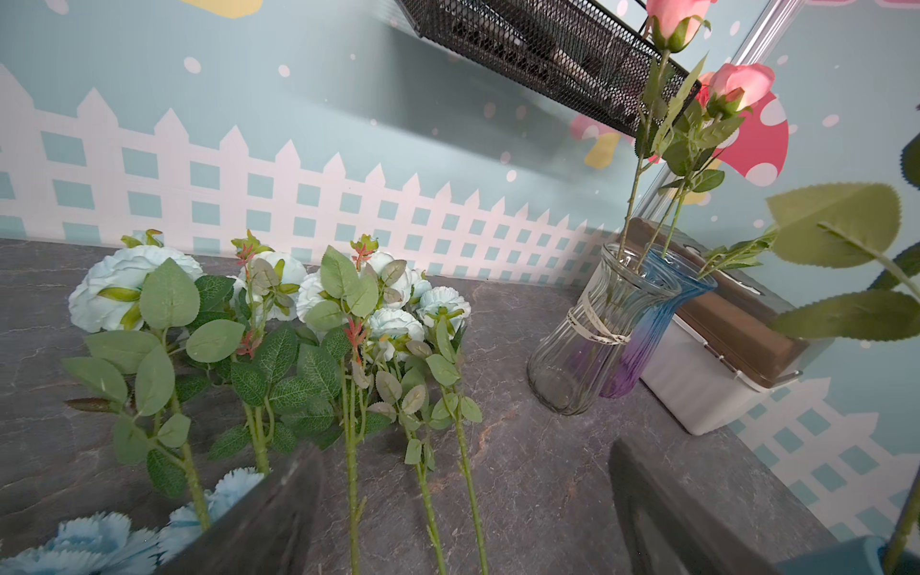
| TCP correction for the blue flower near (94, 546) | left: 8 inches, down: 4 inches |
| hand move to the green thorny stem near (666, 52) | right: 8 inches, up: 5 inches, forward: 13 inches |
| end effector approach offset of the blue flower near (94, 546) | 1 inch |
